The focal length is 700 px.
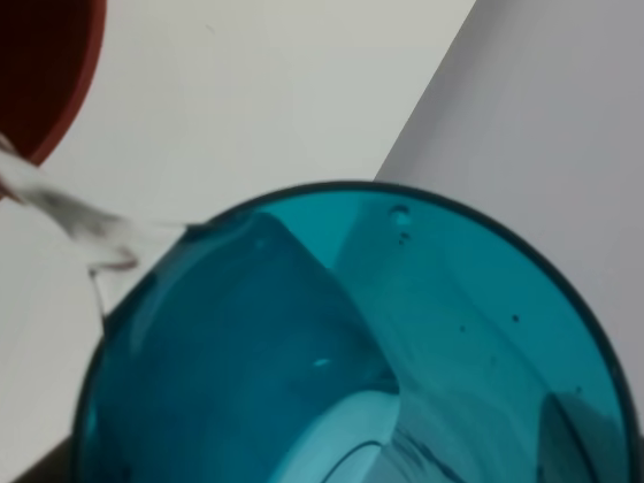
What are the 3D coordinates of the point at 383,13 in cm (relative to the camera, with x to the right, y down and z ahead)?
(3.1, -11.6, 35.8)

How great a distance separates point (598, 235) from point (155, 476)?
365 mm

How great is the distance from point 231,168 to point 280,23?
0.216 ft

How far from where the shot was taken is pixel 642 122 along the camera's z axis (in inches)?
17.05

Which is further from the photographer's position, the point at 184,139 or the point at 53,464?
the point at 184,139

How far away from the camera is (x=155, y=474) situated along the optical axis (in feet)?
0.377

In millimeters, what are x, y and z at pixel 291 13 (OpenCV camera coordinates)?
(-13, -99, 307)

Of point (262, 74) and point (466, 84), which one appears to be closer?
point (262, 74)

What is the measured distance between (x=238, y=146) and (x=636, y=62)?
0.276 m

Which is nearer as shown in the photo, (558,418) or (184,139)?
(558,418)

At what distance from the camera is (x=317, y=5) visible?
0.318 m

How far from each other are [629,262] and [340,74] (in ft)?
0.684

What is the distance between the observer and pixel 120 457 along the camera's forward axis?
100 mm

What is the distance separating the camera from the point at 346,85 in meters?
0.356

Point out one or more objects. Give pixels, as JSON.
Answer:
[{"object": "red cup", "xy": [15, 77]}]

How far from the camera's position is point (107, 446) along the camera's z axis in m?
0.098

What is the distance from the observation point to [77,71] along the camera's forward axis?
0.137 meters

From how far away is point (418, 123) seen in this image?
1.491 feet
